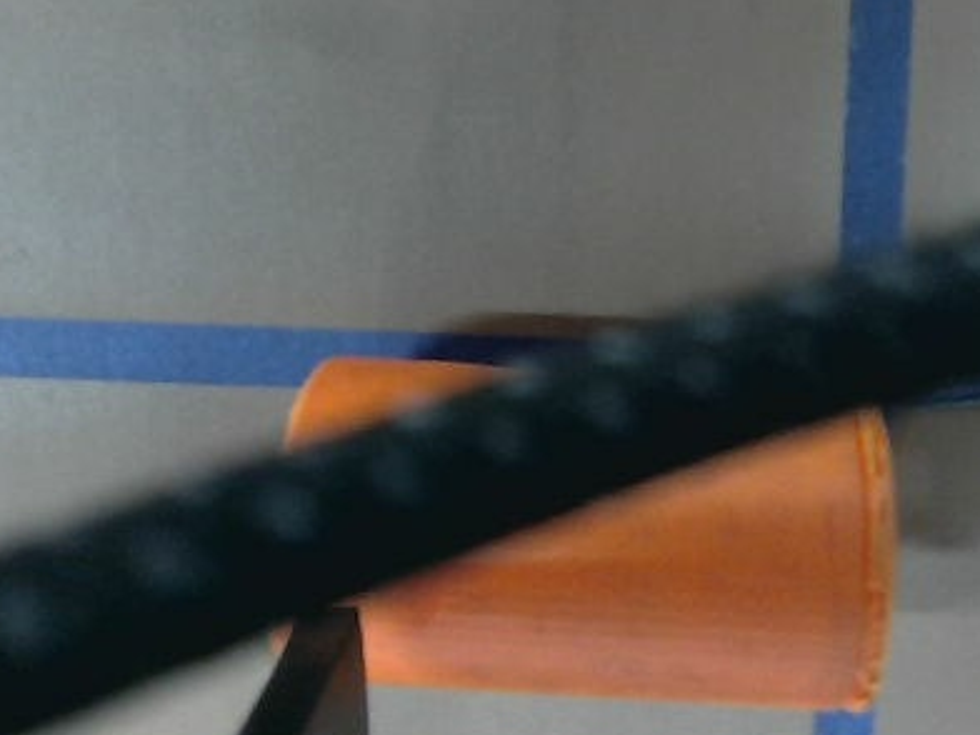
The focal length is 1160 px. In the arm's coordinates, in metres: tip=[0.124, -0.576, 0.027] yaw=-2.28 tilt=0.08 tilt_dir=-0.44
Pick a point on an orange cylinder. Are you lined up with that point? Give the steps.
Orange cylinder: pixel (638, 576)
Spot straight below the gripper: (709, 632)
Error right in the image ≈ -0.010 m
Error up in the image ≈ 0.010 m
Image right, in the arm's axes = (cos(yaw), sin(yaw)) = (cos(-2.28), sin(-2.28)) = (-0.651, -0.759)
Image up, in the arm's axes = (-sin(yaw), cos(yaw)) = (0.759, -0.651)
Move = error right · image right + error up · image up = -0.010 · (-0.651, -0.759) + 0.010 · (0.759, -0.651) = (0.014, 0.001) m
New position = tip + move = (0.124, -0.576) + (0.014, 0.001) = (0.138, -0.575) m
Length of the move = √(0.014² + 0.001²) = 0.014 m
Lined up (within 0.02 m)? 0.014 < 0.02, so yes
